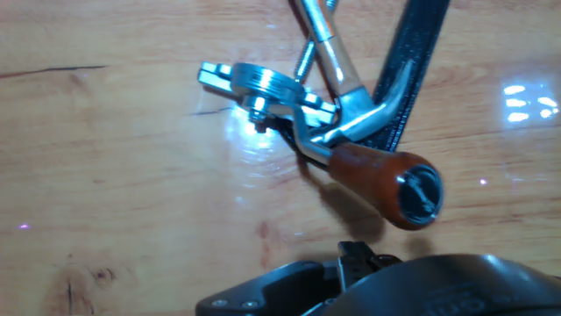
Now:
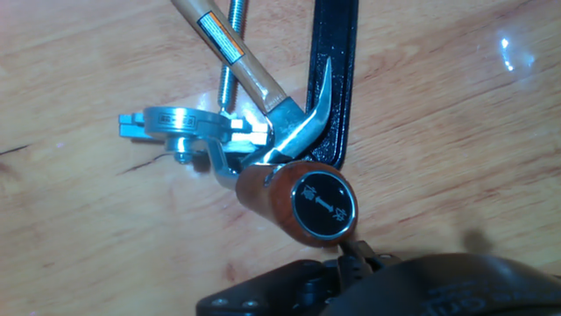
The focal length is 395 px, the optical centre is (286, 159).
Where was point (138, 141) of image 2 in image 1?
[209, 90]
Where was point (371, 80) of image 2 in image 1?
[436, 89]
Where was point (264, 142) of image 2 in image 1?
[328, 120]
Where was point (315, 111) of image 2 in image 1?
[383, 104]
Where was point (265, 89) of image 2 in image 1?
[343, 73]
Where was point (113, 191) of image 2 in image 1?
[175, 130]
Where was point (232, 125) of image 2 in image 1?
[306, 98]
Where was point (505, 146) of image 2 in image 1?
[539, 180]
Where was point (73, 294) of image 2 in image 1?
[116, 213]
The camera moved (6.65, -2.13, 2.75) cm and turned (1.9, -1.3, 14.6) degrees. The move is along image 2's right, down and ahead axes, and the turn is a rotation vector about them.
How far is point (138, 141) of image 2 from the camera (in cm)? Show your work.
Match in image 1: (209, 90)
Lens distortion: small
Without the rotation = (209, 90) rotated by (-1.9, 1.3, -14.6) degrees = (205, 124)
Parallax in x = 205 - 138 = 67 px
Pixels from centre = 205 - 286 = -81 px
Depth = (focal length * move right - pixels from centre * move ahead) / parallax = (395 * 6.65 - (-81) * 2.75) / 67 = (2626.75 - (-222.75)) / 67 = 2849.5 / 67 = 42.5 cm
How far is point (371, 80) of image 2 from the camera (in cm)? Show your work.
Match in image 1: (436, 89)
Lens distortion: small
Without the rotation = (436, 89) rotated by (-1.9, 1.3, -14.6) degrees = (424, 65)
Parallax in x = 424 - 371 = 53 px
Pixels from centre = 424 - 286 = 138 px
Depth = (focal length * move right - pixels from centre * move ahead) / parallax = (395 * 6.65 - 138 * 2.75) / 53 = (2626.75 - 379.5) / 53 = 2247.25 / 53 = 42.4 cm
